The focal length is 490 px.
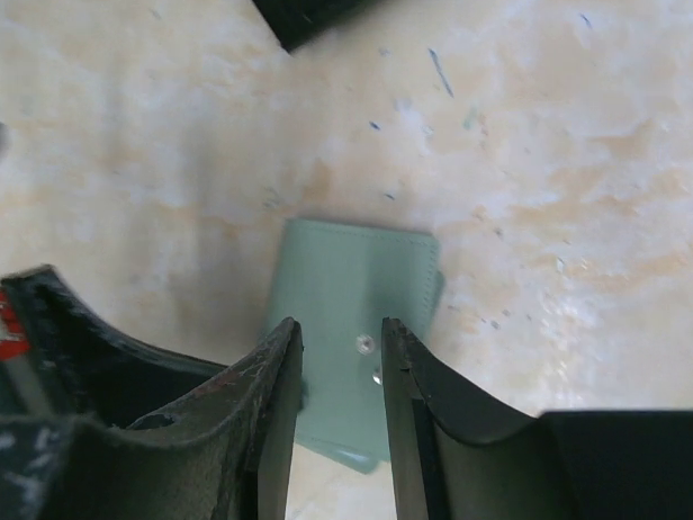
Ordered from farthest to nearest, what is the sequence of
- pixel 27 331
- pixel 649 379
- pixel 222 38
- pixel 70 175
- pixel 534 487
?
pixel 70 175 → pixel 222 38 → pixel 649 379 → pixel 27 331 → pixel 534 487

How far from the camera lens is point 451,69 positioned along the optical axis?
22.4 centimetres

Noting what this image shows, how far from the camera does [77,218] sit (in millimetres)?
267

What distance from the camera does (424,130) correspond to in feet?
0.747

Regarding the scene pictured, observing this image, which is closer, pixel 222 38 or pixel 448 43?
pixel 448 43

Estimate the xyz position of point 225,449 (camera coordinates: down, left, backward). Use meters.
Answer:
(0.023, 0.015, -0.060)

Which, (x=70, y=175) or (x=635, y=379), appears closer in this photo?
(x=635, y=379)

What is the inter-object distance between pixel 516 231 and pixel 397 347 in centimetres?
12.9

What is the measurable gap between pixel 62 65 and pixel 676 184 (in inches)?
12.34

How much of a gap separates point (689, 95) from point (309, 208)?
0.576 feet

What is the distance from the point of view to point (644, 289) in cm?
21.0

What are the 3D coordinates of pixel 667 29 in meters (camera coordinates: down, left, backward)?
(-0.100, -0.139, -0.205)

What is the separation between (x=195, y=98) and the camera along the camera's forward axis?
0.251 m

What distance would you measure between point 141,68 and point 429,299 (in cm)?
19.2

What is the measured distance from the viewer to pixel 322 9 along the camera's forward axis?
201 millimetres

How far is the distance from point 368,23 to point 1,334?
19.6 centimetres

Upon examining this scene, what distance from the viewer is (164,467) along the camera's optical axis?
0.045m

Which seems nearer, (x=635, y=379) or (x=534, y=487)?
(x=534, y=487)

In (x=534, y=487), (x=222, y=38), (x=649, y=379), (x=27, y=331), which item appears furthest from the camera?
(x=222, y=38)

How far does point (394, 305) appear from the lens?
0.721 ft

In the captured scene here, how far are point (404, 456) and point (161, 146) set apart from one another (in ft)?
0.713

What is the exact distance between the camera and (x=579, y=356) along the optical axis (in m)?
0.217

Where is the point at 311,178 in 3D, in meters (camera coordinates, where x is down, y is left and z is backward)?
(-0.040, 0.017, -0.240)
